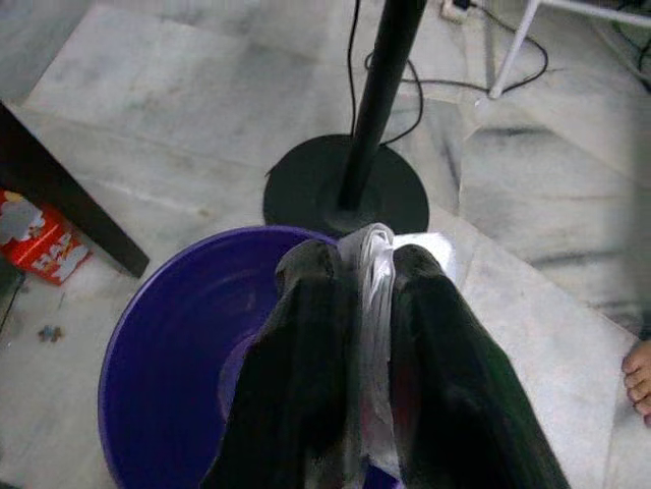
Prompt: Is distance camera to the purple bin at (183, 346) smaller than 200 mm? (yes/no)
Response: no

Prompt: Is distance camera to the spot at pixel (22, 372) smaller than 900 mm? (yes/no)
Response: yes

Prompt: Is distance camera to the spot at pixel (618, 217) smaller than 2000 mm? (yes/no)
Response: yes

